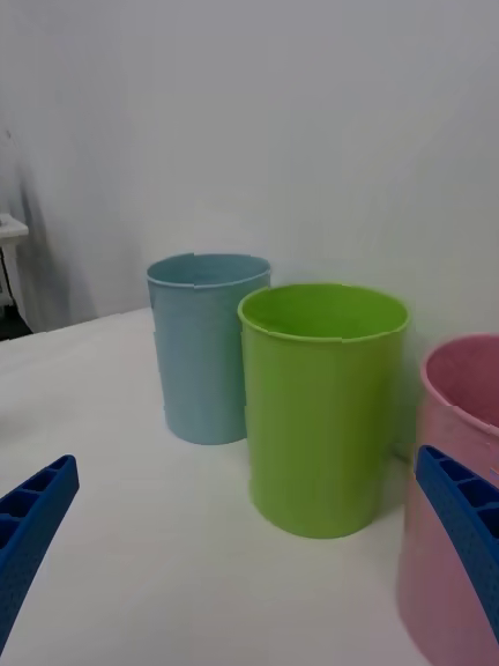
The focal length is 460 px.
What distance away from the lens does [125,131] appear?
1.007 meters

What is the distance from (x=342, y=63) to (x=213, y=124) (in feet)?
0.912

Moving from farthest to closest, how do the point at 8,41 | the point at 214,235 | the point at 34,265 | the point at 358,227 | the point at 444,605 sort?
the point at 34,265 > the point at 8,41 > the point at 214,235 > the point at 358,227 > the point at 444,605

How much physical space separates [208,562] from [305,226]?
42.2cm

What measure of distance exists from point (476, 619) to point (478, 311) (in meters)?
0.265

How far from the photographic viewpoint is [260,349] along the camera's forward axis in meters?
0.408

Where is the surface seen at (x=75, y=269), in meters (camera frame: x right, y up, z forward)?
(-0.611, 0.221, 1.588)

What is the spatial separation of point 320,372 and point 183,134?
1.978 ft

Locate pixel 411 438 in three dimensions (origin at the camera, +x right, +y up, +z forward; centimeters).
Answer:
(19.9, -13.0, 55.7)

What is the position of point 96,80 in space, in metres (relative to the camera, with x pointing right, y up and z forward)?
(-0.365, 0.603, 1.073)

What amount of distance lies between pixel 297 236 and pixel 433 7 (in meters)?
0.292

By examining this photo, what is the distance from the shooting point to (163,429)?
637 mm

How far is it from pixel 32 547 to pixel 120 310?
123.2cm

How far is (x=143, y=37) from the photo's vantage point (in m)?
0.841

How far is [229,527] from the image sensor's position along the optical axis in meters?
0.471

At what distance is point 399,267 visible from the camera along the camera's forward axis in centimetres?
50.6

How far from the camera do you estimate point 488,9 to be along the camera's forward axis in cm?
37.4

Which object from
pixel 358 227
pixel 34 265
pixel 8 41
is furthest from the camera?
pixel 34 265

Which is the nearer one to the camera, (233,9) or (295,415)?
(295,415)

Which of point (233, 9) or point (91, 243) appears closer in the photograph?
point (233, 9)

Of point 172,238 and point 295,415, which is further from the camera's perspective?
point 172,238

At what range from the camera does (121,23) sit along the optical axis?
0.901 meters

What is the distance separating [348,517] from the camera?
17.81 inches
